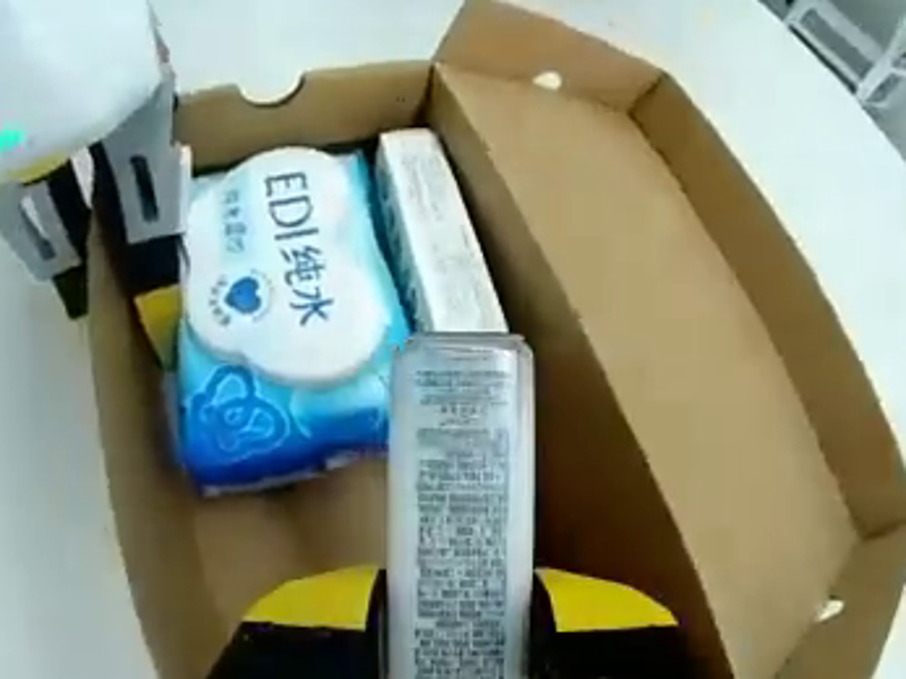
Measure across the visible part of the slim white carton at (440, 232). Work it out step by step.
True size ≈ 3.6 cm
Opposite edges: (386, 251), (470, 223)
Size in the image = √((470 - 386)² + (251 - 223)²) = 89 px
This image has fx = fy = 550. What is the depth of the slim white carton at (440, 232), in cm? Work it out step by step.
Distance from the camera = focal length · true size / size in the image = 550 · 3.6 / 89 = 22.2 cm
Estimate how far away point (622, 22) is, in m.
0.486
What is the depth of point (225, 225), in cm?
20.3
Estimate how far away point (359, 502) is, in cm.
22.1
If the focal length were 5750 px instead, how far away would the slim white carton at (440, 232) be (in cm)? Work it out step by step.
Distance from the camera = focal length · true size / size in the image = 5750 · 3.6 / 89 = 232.6 cm
